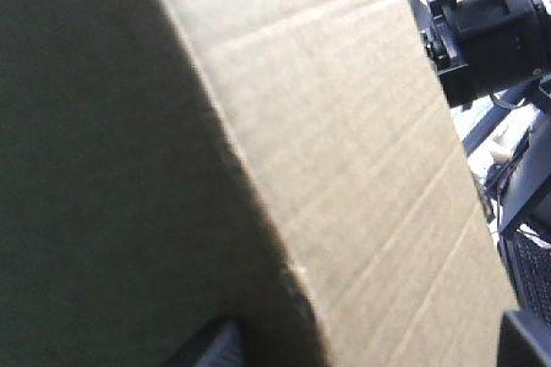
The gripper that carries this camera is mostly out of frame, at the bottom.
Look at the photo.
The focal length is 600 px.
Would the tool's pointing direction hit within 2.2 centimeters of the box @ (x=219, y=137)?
nope

